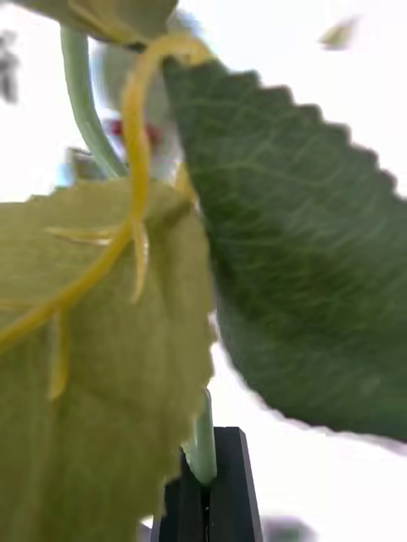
Is pixel <285, 47> in front of pixel <394, 164>, as seen from the camera? Reply YES or NO.
NO
Estimate the camera's range to pixel <379, 462>.
roughly 278 mm
How far off is pixel <331, 64> from pixel <349, 72>?
roughly 18 mm
how far away is pixel <377, 122> from the camera in this shot
roughly 268 mm
